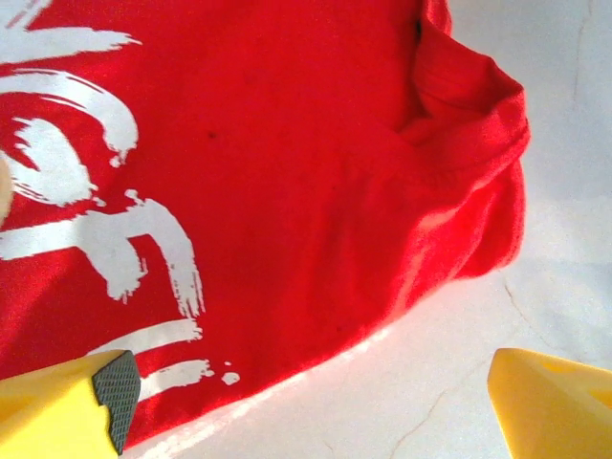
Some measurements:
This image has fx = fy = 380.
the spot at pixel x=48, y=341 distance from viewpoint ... 4.9 inches
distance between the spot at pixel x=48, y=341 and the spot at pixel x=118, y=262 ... 1.3 inches
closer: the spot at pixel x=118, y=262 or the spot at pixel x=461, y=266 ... The spot at pixel x=118, y=262
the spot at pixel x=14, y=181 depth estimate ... 4.5 inches
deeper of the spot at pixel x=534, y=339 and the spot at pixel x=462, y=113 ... The spot at pixel x=534, y=339
